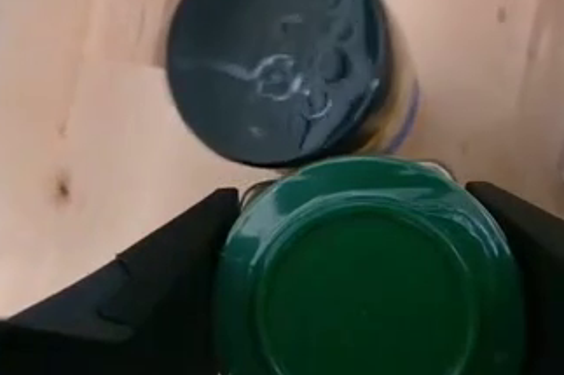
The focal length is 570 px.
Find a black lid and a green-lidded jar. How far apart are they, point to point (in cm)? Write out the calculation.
Black lid: at (276, 40), depth ≈ 10.6 cm
Green-lidded jar: at (371, 304), depth ≈ 7.9 cm
Gap in the image plane ≈ 4.3 cm
Depth gap = 10.6 - 7.9 = 2.7 cm
Straight-line distance = √(gap in the image plane² + depth gap²) = √(4.3² + 2.7²) = 5.1 cm
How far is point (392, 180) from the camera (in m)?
0.081
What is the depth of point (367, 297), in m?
0.079
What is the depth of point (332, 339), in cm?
7.9
